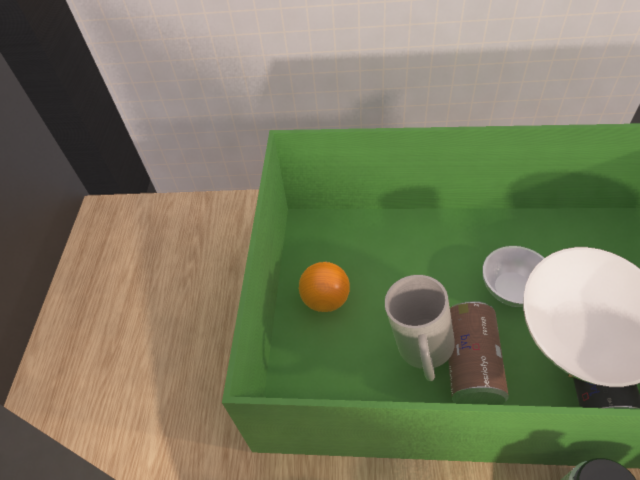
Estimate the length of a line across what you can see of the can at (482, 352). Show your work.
True size: about 6.1 cm
Opposite edges: (451, 355), (501, 351)
Size in pixels = sqrt((501 - 451)^2 + (355 - 351)^2) = 50 px
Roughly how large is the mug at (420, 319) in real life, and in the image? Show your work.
True size: about 11.7 cm
Opposite edges: (408, 276), (435, 366)
Size in pixels = sqrt((435 - 408)^2 + (366 - 276)^2) = 94 px
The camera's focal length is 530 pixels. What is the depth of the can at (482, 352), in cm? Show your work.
Distance from the camera = focal length * true size / size in pixels = 530 * 6.1 / 50 = 64.7 cm
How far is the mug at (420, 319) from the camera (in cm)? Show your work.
Distance from the camera = focal length * true size / size in pixels = 530 * 11.7 / 94 = 66.0 cm
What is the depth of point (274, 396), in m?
0.697
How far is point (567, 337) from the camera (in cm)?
61.2
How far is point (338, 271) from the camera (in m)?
0.733
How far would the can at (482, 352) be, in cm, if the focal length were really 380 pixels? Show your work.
Distance from the camera = focal length * true size / size in pixels = 380 * 6.1 / 50 = 46.4 cm
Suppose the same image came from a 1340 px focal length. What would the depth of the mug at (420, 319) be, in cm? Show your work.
Distance from the camera = focal length * true size / size in pixels = 1340 * 11.7 / 94 = 166.8 cm
